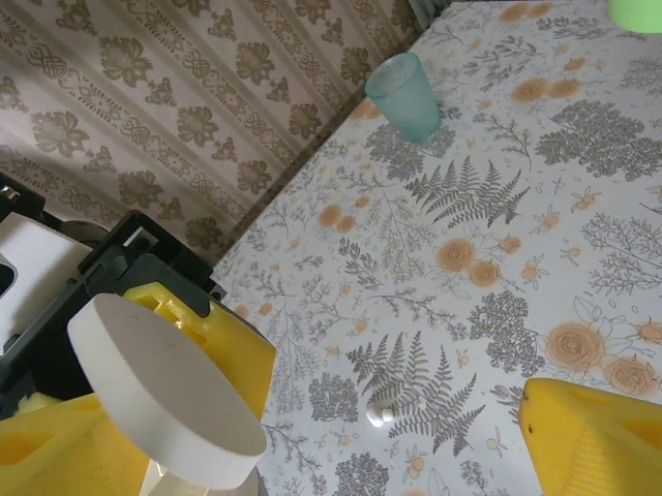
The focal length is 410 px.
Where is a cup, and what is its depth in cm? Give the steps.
Pixel: (398, 87)
Endpoints: (383, 64), (436, 129)
Size in the image = √((436 - 383)² + (129 - 64)²) = 84 px
True size ≈ 11.1 cm
Distance from the camera = focal length × true size / size in the image = 410 × 11.1 / 84 = 54.2 cm
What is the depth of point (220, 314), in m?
0.131
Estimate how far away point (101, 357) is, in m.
0.080
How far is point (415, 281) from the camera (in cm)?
45.1
